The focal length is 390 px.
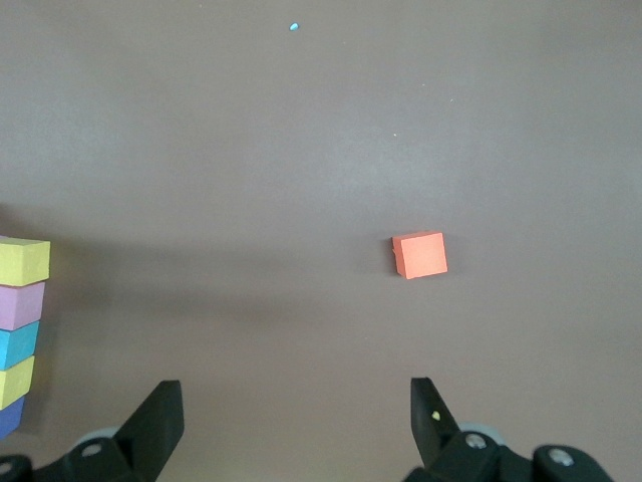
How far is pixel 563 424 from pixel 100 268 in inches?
31.97

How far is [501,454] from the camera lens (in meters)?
0.100

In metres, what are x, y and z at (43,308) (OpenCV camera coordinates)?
(-0.451, 0.107, 0.620)

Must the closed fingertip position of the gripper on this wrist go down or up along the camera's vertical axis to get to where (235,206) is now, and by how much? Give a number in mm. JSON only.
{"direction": "up", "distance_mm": 116}

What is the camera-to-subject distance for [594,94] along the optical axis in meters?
0.598

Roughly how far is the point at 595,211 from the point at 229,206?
1.918 ft

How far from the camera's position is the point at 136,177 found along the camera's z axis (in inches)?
23.57

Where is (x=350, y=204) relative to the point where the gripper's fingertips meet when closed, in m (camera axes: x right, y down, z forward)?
(0.053, -0.120, 0.446)

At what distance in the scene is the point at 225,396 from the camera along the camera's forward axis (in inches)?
25.22

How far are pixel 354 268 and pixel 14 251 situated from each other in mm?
496

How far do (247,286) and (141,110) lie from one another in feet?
1.030

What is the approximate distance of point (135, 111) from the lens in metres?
0.588

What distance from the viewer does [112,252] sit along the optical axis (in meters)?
0.611

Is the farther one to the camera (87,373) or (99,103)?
(87,373)

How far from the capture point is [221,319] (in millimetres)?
626

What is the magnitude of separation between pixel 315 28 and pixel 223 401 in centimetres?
60.8

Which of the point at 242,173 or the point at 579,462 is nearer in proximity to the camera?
the point at 579,462

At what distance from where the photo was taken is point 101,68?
58.0cm

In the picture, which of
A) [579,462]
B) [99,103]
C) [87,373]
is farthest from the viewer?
[87,373]

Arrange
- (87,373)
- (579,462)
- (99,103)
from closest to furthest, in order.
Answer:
(579,462), (99,103), (87,373)

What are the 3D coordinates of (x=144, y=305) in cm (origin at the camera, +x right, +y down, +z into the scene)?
(-28.7, 10.2, 62.1)

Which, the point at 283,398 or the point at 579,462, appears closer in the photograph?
the point at 579,462

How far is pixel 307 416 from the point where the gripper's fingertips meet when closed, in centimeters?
53.6

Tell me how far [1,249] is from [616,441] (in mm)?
1023

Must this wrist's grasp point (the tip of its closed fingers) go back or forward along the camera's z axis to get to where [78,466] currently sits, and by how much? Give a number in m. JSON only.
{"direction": "back", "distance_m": 0.067}

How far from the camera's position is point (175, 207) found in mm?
605

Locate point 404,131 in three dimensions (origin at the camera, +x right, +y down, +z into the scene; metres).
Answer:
(0.126, -0.172, 0.599)
